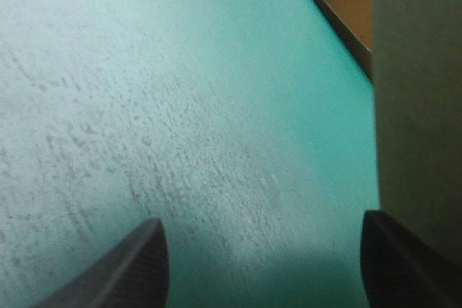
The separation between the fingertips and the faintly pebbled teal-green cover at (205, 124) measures 316 mm.
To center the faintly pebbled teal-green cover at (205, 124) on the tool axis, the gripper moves 56 mm left and 66 mm down.
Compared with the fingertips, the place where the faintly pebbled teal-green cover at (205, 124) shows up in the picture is higher.
